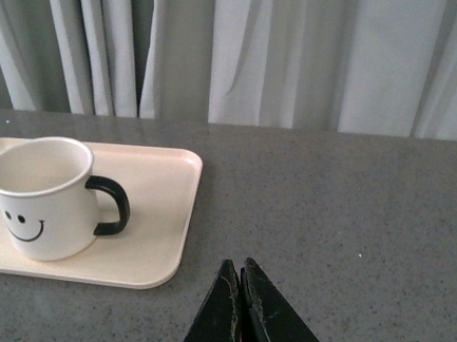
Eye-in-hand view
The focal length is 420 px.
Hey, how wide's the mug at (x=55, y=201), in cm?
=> about 8.9 cm
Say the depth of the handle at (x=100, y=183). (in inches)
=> about 15.0 in
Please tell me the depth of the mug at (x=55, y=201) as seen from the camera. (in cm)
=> about 35.7 cm
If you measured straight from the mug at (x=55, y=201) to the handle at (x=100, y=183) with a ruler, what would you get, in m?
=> about 0.043 m
